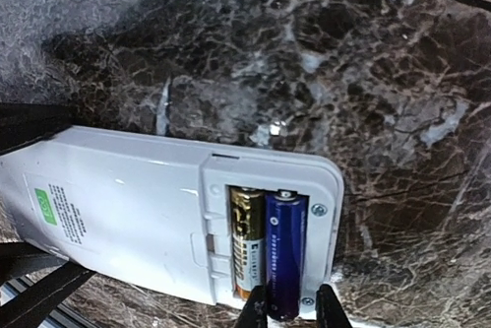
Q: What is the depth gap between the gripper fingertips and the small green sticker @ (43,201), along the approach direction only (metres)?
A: 0.014 metres.
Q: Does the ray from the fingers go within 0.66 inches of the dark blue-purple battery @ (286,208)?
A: No.
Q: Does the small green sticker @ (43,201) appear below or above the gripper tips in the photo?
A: Above.
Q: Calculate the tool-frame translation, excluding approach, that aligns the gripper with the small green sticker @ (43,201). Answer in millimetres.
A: 90 millimetres to the left; 21 millimetres up.
